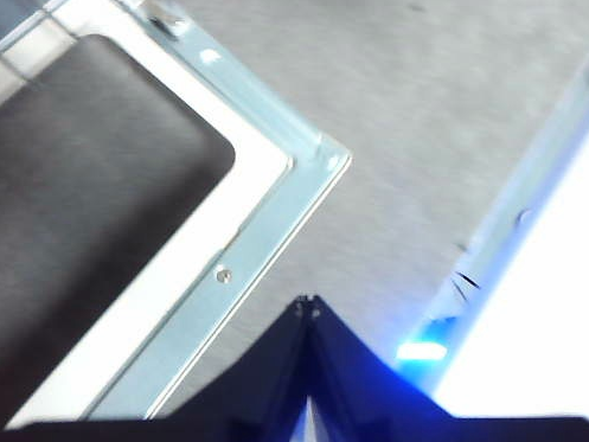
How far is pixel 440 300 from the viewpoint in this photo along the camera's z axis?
33.2 centimetres

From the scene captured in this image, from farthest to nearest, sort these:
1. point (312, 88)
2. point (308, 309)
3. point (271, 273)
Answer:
point (312, 88)
point (271, 273)
point (308, 309)

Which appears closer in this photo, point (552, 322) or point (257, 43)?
point (257, 43)

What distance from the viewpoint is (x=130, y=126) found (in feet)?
0.93

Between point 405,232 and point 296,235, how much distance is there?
0.07 meters

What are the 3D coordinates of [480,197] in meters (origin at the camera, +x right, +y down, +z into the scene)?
(0.123, -0.016, 0.352)

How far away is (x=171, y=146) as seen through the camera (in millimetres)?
288

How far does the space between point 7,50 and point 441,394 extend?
0.980 ft

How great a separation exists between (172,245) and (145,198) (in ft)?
0.17

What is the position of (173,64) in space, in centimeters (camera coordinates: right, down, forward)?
(-6.1, -8.0, 27.4)

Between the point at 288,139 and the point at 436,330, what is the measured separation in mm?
152

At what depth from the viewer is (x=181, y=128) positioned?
291mm

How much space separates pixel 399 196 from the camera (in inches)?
13.07

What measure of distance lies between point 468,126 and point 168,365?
245mm

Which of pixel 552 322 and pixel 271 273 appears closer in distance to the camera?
pixel 271 273

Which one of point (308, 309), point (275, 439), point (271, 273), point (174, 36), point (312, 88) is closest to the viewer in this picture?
point (275, 439)

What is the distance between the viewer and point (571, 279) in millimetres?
368

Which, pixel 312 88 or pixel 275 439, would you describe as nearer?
pixel 275 439

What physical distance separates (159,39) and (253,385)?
9.22 inches

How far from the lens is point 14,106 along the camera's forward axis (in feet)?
0.87

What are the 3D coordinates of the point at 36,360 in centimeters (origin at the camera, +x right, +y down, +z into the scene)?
(-11.9, 6.4, 25.4)

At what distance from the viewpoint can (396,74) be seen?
13.52 inches

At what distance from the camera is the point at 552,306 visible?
35.8 cm
